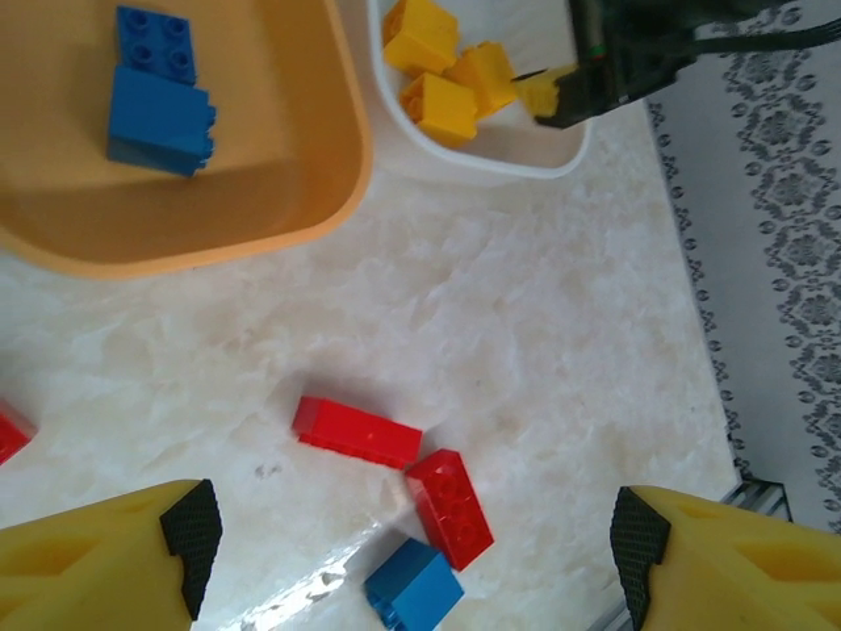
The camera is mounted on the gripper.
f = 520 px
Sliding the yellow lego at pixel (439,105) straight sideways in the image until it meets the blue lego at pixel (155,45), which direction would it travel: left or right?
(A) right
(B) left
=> B
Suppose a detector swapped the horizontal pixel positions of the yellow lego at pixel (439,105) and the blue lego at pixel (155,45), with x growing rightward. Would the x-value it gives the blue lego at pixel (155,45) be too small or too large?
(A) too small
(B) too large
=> B
